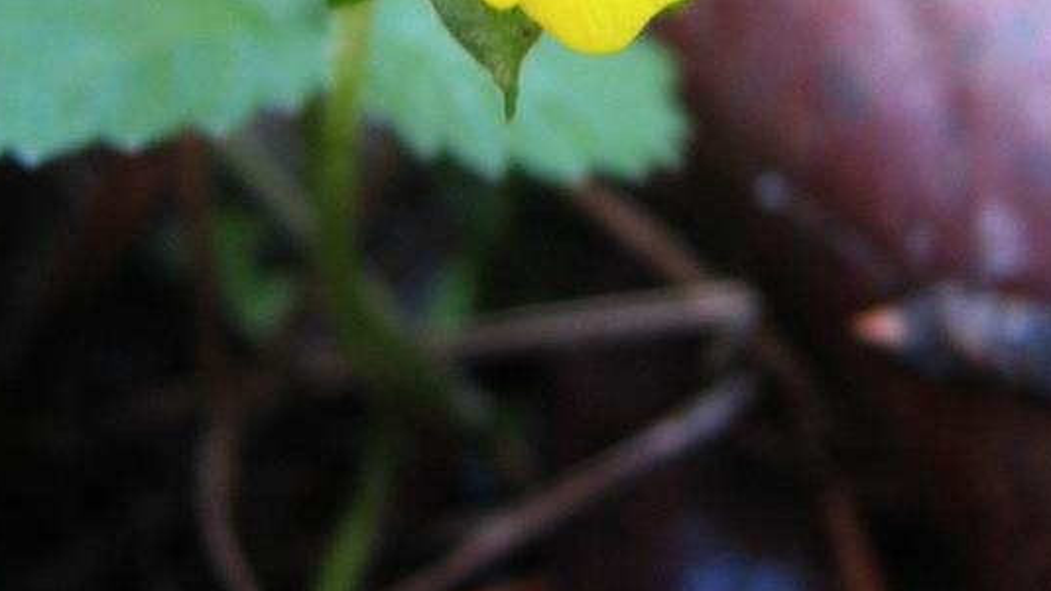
Checking: how far is the green leaf at (93, 24) from my camera right now, in millimeters? Tell me briefly. It's roughly 94 millimeters from the lens.
Compute the norm of the vector from the green leaf at (93, 24) to the green stem at (343, 262). Report lengths in millimeters. Tell me briefly. Estimated: 13 millimeters.
Compute the depth of the green stem at (343, 262) in camera coordinates. Report lengths in millimeters. Tell me briefly. I'd estimate 95 millimeters.
Pixel (935, 89) — depth, in millimeters? Tell me briefly. Close to 102 millimeters.
What distance is there between pixel (400, 381) and pixel (935, 89), in millimeters? Tell me briefly. Around 24 millimeters.
Using depth, how far is pixel (1012, 241) from pixel (833, 286), in millimeters? Tell me briefly. About 8 millimeters apart.
Can you tell how far pixel (400, 381) is from the camera, in millimeters? Tell me briefly. 101 millimeters from the camera.
